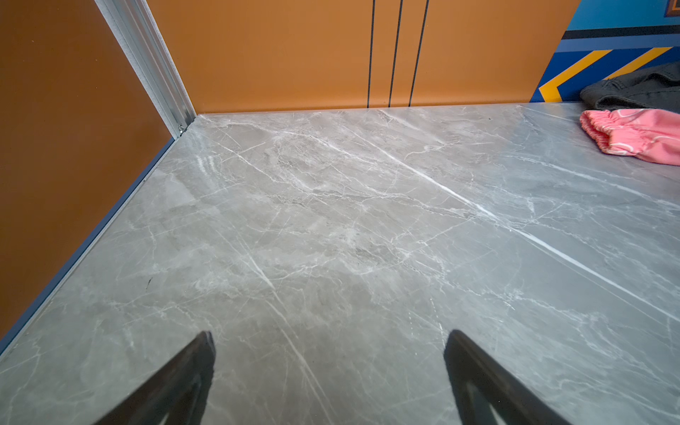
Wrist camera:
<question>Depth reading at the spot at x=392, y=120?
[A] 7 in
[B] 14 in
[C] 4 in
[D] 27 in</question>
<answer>B</answer>
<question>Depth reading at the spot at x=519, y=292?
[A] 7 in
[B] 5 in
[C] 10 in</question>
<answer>A</answer>
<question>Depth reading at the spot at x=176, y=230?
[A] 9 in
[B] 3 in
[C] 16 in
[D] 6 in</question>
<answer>A</answer>
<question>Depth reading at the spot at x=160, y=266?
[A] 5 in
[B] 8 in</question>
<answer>B</answer>
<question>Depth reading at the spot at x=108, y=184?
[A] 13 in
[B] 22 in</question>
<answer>A</answer>
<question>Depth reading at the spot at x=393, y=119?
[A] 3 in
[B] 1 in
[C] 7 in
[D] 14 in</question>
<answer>D</answer>
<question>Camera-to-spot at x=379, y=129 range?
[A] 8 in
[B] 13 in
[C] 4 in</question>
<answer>B</answer>
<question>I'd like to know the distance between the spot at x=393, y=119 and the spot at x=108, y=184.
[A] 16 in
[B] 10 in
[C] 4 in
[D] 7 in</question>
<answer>A</answer>
